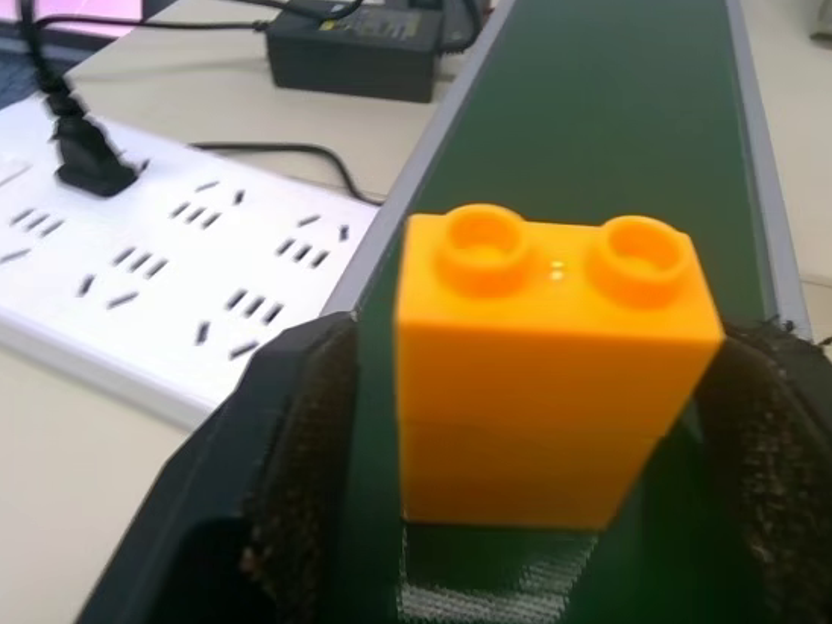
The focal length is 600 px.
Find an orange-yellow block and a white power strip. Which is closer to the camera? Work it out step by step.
Orange-yellow block: at (550, 366), depth ≈ 7.0 cm
White power strip: at (154, 304), depth ≈ 17.1 cm
Comparison: 7.0 < 17.1
Answer: orange-yellow block
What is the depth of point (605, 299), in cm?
7.0
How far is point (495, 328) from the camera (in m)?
0.07
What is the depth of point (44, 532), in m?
0.14
